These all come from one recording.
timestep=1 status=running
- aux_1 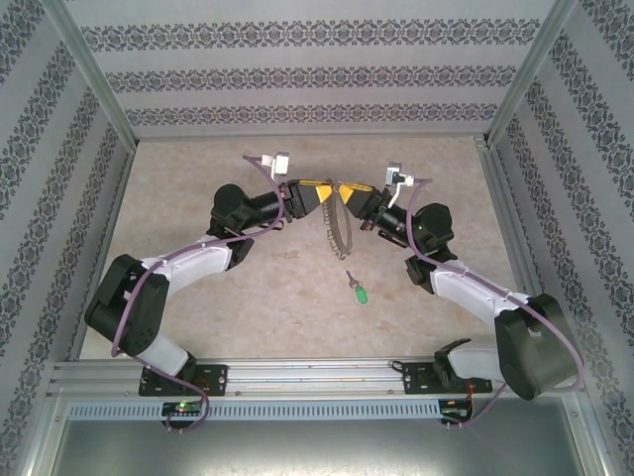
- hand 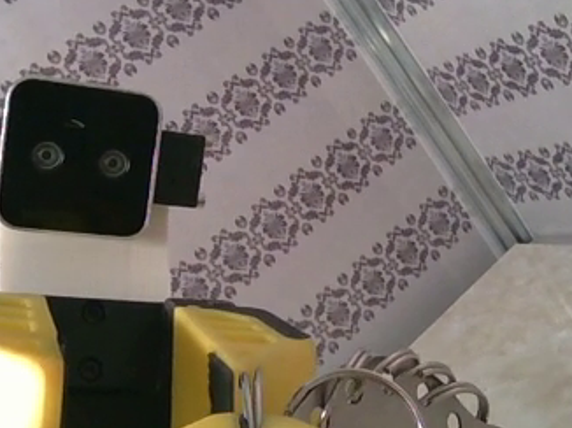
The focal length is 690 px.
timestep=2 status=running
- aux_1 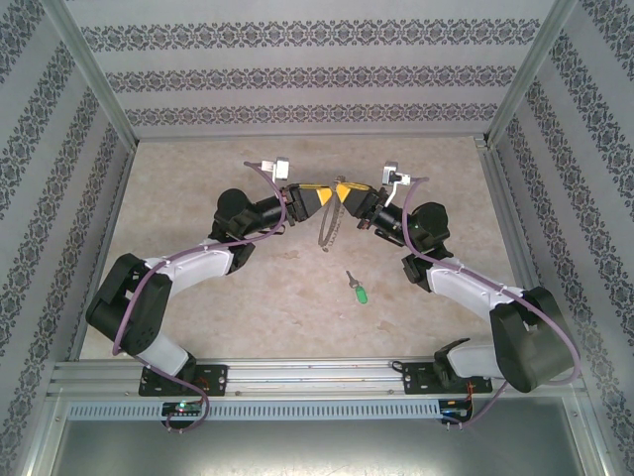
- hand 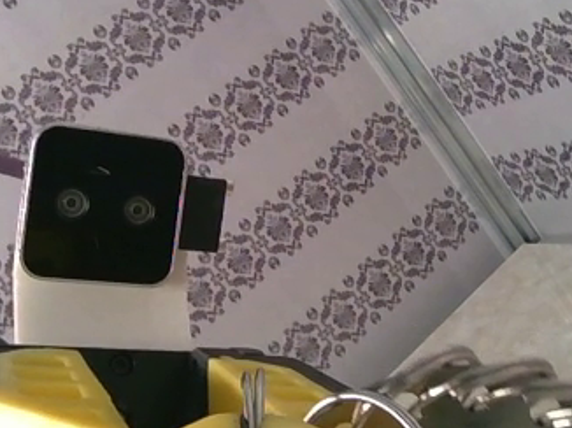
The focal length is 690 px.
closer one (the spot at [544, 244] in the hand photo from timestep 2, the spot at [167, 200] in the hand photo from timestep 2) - The spot at [167, 200] in the hand photo from timestep 2
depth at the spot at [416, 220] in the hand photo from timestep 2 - 0.874 m
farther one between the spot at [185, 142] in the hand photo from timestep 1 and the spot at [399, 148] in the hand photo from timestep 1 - The spot at [399, 148] in the hand photo from timestep 1
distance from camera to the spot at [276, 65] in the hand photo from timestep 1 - 0.824 m
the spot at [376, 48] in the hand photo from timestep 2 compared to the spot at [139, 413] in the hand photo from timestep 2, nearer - The spot at [139, 413] in the hand photo from timestep 2
